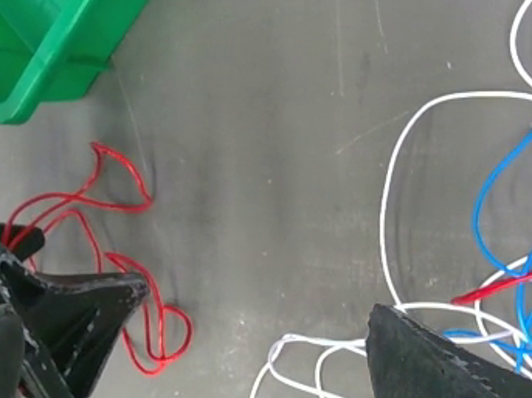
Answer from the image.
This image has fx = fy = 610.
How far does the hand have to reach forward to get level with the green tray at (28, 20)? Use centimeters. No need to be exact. approximately 27 centimeters
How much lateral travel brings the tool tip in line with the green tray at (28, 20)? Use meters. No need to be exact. left by 0.11 meters
